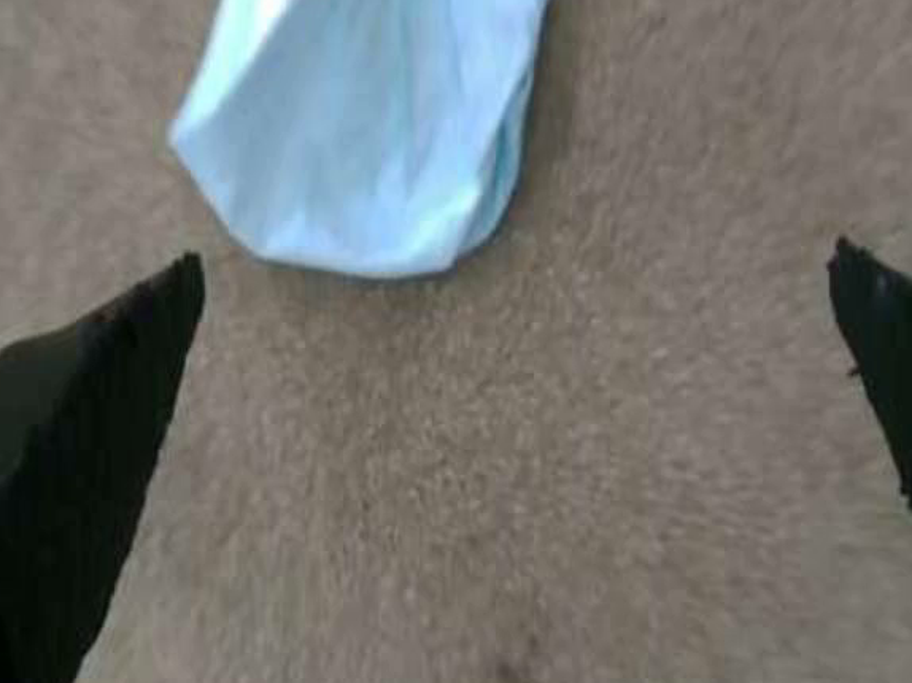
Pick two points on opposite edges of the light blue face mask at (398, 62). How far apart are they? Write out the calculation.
True size ≈ 9.5 cm
Edges: (214, 24), (529, 90)
Size in the image = sqrt((529 - 214)^2 + (90 - 24)^2) = 322 px
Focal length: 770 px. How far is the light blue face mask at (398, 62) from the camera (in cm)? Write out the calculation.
Distance from the camera = focal length * true size / size in the image = 770 * 9.5 / 322 = 22.7 cm
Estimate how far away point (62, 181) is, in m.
0.240
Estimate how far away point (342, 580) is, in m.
0.224
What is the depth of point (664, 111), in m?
0.226
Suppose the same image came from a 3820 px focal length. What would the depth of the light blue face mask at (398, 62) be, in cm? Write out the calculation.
Distance from the camera = focal length * true size / size in the image = 3820 * 9.5 / 322 = 112.7 cm
